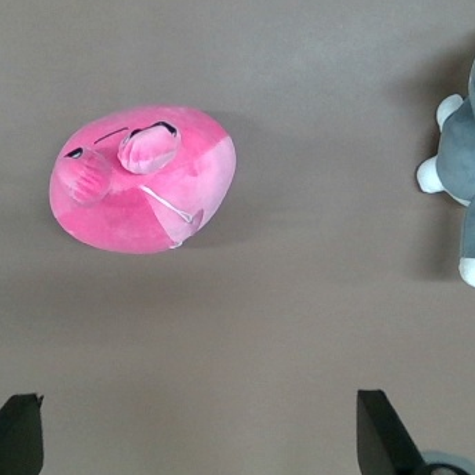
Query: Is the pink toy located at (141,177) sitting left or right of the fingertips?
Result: For alignment with the pink toy located at (141,177), the direction of travel is left.
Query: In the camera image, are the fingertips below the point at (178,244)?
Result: Yes.
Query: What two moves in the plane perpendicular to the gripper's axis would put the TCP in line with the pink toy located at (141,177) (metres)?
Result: To center the pink toy located at (141,177) on the tool axis, the gripper moves 0.07 metres to the left and 0.05 metres up.
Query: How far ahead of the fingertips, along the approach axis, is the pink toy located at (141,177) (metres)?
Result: For the fingertips to be even with the pink toy located at (141,177), the arm must advance 0.31 metres.
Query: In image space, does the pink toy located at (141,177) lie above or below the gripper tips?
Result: In the shot, the pink toy located at (141,177) is above the gripper tips.
